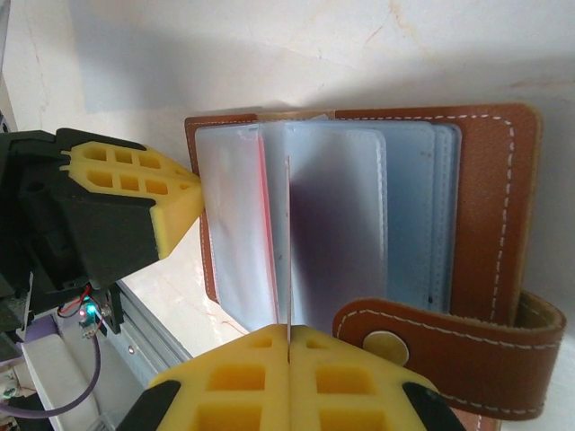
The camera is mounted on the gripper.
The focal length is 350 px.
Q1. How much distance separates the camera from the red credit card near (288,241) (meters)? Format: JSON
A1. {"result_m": 0.13}

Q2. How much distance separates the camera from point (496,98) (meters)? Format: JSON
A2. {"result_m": 0.09}

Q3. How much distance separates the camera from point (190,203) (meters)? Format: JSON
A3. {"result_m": 0.17}

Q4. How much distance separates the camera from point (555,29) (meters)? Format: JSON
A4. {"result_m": 0.07}

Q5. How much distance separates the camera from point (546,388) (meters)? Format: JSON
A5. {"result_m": 0.07}

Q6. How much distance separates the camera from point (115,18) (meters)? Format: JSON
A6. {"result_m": 0.21}

